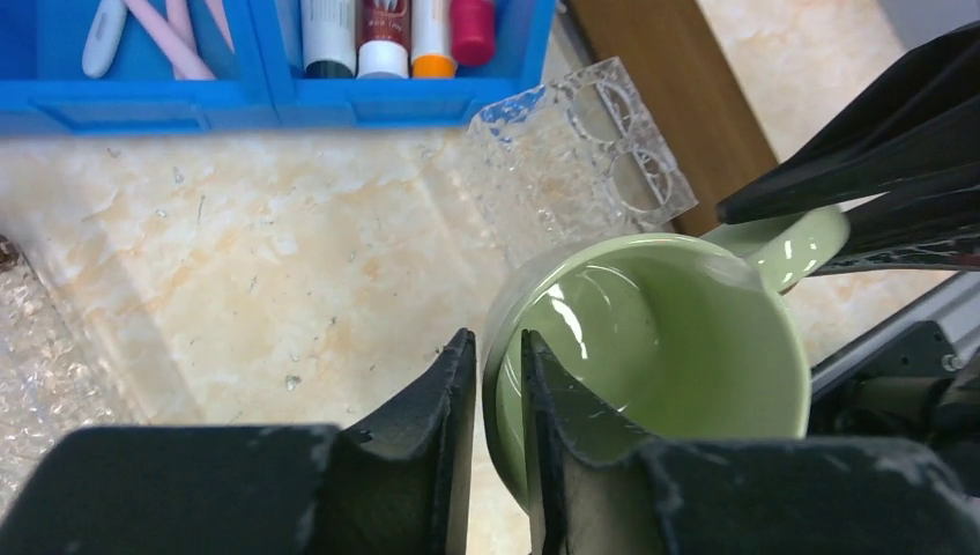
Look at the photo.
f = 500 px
What is the lateral distance, with direction, from the gripper tips to the long blue plastic compartment bin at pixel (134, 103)?
Answer:
It comes to 19.0 centimeters to the left.
How far would the fingers have to move in a straight line to touch the pale green ceramic mug?
Answer:
Looks like 6.6 centimeters.
Along the viewing direction, how far away is the long blue plastic compartment bin?
Answer:
The camera is 25.7 centimeters from the long blue plastic compartment bin.
